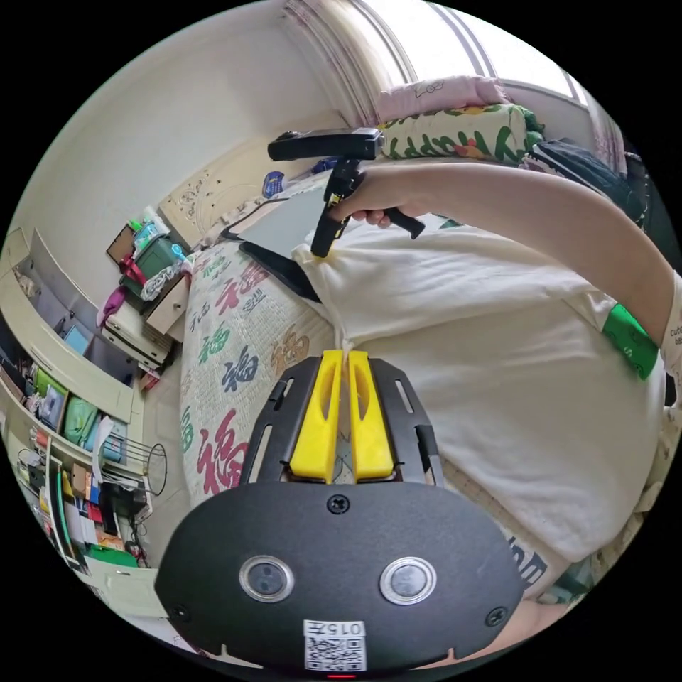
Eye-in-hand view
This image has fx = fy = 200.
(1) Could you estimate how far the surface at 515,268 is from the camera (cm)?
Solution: 21.5
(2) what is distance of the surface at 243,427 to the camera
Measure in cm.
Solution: 27.4
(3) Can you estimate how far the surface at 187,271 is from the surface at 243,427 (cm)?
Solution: 159.2
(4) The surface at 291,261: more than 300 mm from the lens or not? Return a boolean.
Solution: true
